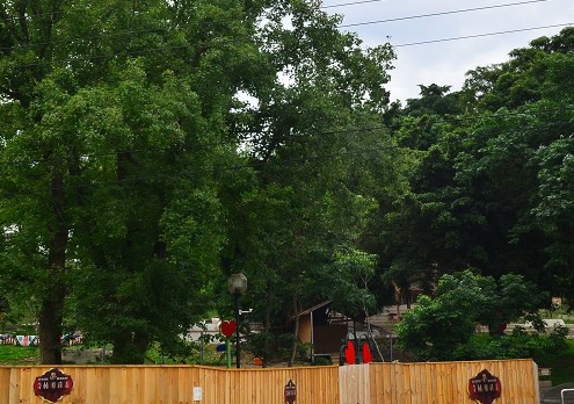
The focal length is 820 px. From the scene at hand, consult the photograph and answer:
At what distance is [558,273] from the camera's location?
37533mm

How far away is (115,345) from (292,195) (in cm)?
623

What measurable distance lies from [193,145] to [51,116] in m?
3.89

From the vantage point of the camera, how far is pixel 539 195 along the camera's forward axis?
31.4 meters

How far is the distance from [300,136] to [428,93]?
24264 millimetres

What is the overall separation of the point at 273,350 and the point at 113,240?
14.9m

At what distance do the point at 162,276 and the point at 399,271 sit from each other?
19991 millimetres

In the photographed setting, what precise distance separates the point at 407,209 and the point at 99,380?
28.2 m

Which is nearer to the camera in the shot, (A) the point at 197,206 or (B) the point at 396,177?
(A) the point at 197,206

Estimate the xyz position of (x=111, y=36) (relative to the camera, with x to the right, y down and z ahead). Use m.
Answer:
(-4.18, -3.98, 20.30)

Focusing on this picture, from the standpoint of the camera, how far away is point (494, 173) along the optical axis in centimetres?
3506

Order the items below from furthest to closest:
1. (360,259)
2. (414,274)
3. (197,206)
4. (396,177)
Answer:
(414,274) → (360,259) → (396,177) → (197,206)

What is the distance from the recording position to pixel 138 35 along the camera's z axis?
20.9 meters

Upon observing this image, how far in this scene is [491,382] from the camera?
2187 cm

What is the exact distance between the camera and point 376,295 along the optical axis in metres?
44.3

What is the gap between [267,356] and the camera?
35375 mm

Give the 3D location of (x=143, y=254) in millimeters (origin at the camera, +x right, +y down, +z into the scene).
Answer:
(-3851, 1426, 22713)

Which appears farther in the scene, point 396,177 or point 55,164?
point 396,177

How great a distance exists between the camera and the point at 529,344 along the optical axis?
3818 cm

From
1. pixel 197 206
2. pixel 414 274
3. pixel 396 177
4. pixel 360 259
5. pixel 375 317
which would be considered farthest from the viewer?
pixel 375 317

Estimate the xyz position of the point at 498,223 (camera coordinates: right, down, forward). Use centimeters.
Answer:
(990, 101, 3796)

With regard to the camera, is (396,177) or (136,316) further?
(396,177)

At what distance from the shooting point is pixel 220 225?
22005mm
